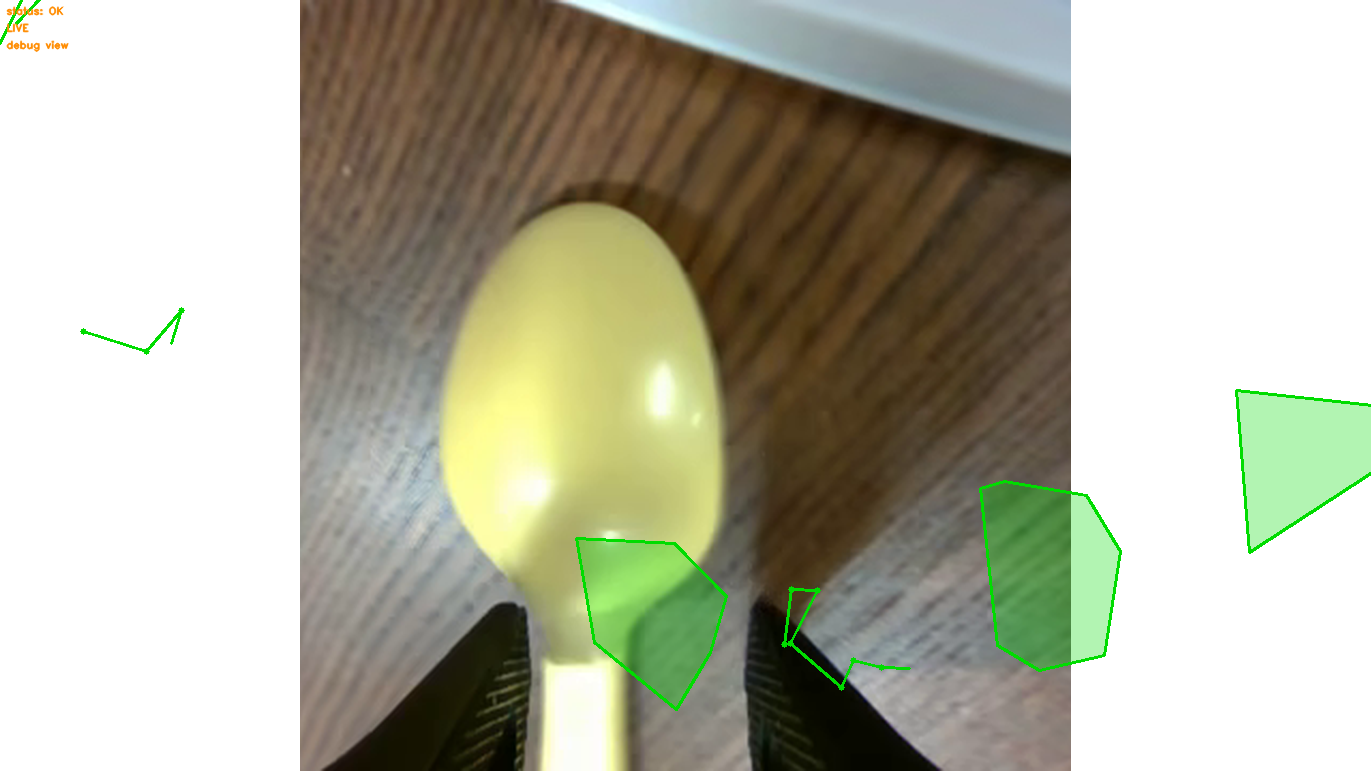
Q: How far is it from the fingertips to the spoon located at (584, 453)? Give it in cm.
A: About 3.5 centimetres
